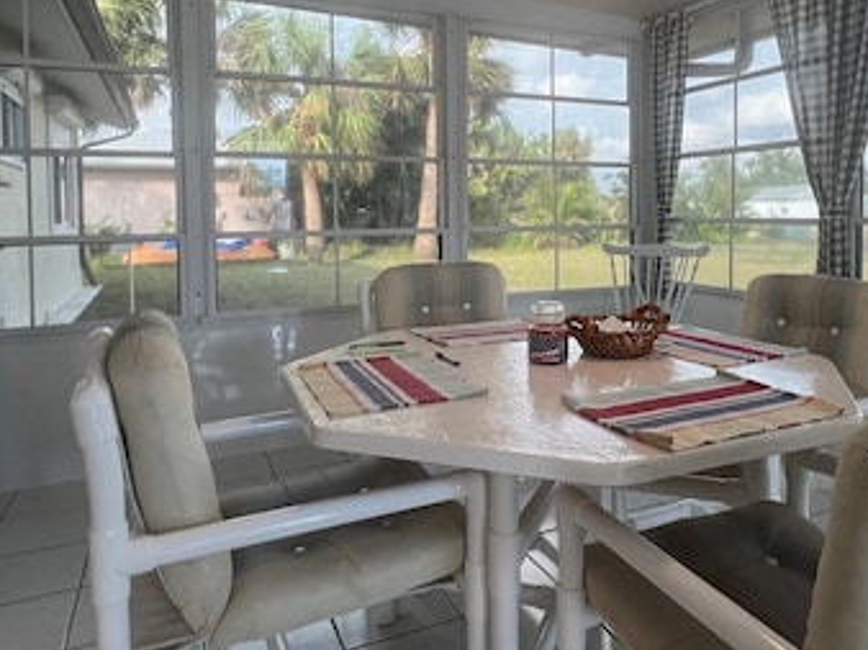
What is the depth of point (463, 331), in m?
1.994
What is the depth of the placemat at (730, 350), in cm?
176.4
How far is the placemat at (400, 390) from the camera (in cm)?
140.9
